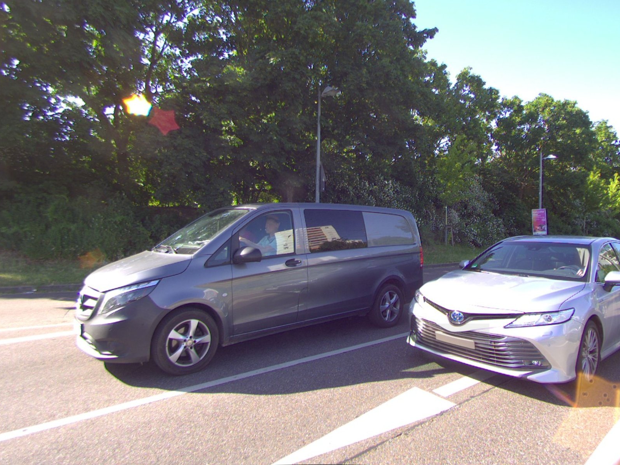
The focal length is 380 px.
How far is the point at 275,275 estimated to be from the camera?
469 cm

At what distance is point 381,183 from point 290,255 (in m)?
17.2

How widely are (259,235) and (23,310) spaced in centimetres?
466

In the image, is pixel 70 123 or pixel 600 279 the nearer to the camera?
pixel 600 279

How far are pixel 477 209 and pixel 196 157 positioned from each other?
2018 cm

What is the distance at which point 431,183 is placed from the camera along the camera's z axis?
2574cm

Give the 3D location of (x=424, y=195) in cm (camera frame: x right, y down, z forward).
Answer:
(751, -233, 2485)

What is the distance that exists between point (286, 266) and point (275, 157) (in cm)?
929

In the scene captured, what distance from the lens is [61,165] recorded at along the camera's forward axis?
49.8 ft

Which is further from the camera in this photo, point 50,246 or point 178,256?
point 50,246

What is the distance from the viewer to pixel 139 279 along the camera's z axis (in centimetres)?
389

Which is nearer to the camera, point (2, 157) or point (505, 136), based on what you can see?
point (2, 157)

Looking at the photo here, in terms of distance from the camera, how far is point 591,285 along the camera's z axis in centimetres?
387

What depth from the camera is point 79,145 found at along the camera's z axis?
1490cm

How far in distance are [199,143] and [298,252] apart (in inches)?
372

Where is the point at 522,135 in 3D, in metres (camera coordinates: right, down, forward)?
(15.44, -6.74, 27.26)

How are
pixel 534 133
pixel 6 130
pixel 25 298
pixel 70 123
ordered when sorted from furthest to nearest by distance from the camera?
pixel 534 133, pixel 70 123, pixel 6 130, pixel 25 298

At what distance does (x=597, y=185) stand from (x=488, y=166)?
1402cm

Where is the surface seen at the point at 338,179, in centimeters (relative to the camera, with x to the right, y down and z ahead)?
(146, -261, 1968)

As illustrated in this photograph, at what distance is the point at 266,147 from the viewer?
1352 cm

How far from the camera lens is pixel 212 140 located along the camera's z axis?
43.7 ft

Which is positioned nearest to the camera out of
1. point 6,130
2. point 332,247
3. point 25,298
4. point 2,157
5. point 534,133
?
point 332,247

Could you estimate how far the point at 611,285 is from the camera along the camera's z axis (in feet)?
13.6
